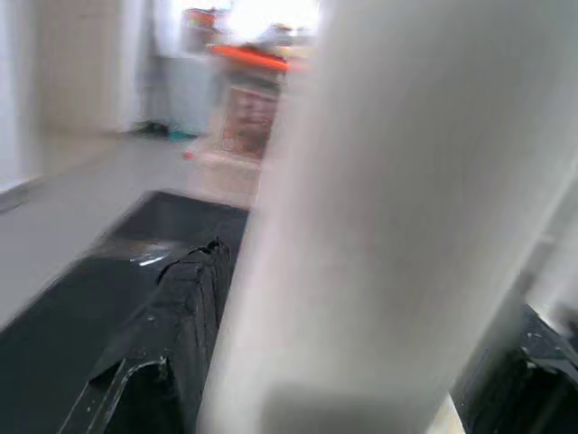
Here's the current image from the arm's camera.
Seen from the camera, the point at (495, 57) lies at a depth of 2.3 inches.
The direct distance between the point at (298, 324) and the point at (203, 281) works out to 0.8 inches.
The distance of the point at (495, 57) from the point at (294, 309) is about 2.1 inches.
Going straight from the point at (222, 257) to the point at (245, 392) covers 1.1 inches.
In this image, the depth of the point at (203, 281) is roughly 2.7 inches.
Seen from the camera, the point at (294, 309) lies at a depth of 2.4 inches.
